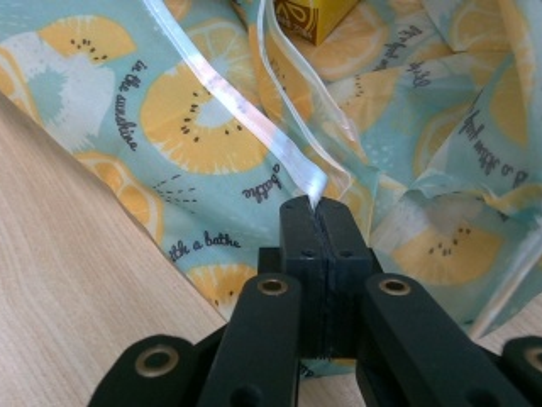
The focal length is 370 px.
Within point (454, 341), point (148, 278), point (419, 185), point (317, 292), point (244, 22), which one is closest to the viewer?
point (454, 341)

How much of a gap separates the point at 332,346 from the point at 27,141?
15.3cm

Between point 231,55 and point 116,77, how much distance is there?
4.6 centimetres

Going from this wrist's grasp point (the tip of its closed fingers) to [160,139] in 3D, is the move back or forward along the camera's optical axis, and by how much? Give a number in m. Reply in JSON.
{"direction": "forward", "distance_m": 0.023}

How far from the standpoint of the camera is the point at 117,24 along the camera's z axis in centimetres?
14.1

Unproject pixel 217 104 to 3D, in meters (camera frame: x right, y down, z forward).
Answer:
(-0.018, -0.034, 0.126)

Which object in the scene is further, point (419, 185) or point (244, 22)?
point (244, 22)

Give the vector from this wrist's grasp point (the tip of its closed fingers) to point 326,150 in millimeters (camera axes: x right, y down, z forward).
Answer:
(7, -24, 11)

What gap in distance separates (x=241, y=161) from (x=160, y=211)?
0.032 m

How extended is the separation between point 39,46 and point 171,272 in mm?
101

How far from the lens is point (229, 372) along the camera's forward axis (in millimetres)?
51

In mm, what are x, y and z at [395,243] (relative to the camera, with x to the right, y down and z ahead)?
(36, 11, 105)

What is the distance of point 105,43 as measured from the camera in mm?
141

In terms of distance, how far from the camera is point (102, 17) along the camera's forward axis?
0.141 m

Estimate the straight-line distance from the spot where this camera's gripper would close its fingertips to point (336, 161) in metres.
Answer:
0.024

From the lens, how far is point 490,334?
94 mm

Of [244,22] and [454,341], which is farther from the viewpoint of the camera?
[244,22]

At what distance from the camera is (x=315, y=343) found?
7.8 cm

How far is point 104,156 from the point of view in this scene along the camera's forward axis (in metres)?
0.132

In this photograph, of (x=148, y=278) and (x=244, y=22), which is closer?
(x=148, y=278)

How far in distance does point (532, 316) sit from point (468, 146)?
54 mm

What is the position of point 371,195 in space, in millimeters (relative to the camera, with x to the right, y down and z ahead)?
(31, -2, 114)

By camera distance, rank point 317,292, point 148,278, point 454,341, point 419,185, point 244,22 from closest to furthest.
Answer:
point 454,341, point 317,292, point 419,185, point 148,278, point 244,22

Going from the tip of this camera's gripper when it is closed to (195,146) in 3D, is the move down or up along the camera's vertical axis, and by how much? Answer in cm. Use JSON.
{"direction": "up", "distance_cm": 2.5}

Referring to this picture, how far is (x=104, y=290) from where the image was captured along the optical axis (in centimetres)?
13.1

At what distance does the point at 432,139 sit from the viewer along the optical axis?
0.130 m

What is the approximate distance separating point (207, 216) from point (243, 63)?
7.0 centimetres
